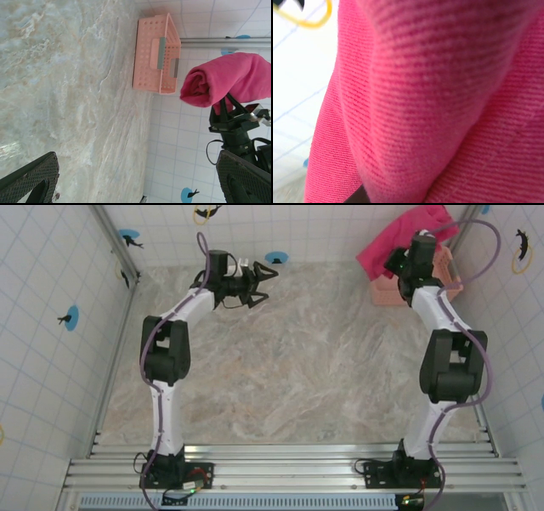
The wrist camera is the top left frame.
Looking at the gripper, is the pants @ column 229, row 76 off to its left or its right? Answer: right
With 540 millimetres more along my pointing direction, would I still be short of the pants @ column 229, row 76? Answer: No.
